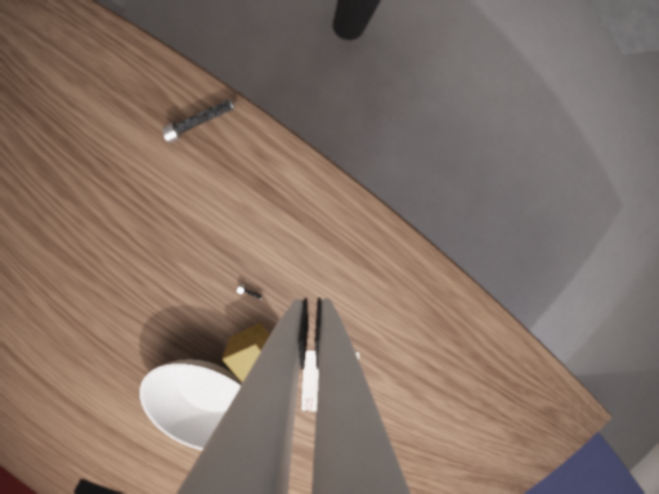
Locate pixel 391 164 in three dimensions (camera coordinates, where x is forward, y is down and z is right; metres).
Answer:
(0.922, -0.235, 0.177)

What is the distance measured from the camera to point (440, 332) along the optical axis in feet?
1.051

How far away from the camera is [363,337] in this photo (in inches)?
12.44

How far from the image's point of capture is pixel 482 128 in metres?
0.896

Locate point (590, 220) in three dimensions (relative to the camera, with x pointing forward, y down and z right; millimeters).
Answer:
(1016, -101, 999)

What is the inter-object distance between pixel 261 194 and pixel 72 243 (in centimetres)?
20.5

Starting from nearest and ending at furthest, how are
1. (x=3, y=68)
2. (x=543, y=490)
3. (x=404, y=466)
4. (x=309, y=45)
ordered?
(x=3, y=68) < (x=404, y=466) < (x=309, y=45) < (x=543, y=490)

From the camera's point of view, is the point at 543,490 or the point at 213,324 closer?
the point at 213,324

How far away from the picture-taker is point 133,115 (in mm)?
236

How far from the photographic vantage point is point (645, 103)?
864 millimetres

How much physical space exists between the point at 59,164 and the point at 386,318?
0.351m

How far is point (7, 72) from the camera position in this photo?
0.201 m

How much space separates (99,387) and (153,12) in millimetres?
980

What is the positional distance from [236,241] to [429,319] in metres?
0.196

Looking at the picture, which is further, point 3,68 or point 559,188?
point 559,188

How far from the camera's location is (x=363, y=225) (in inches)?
11.00

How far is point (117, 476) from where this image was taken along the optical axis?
398mm
